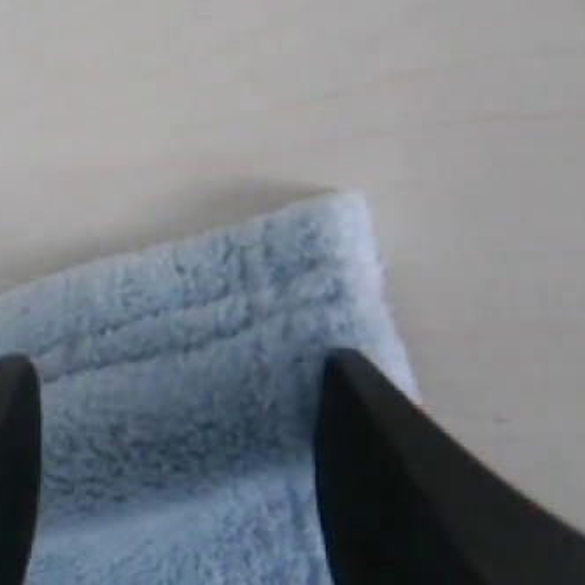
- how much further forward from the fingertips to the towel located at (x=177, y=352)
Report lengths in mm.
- about 22 mm
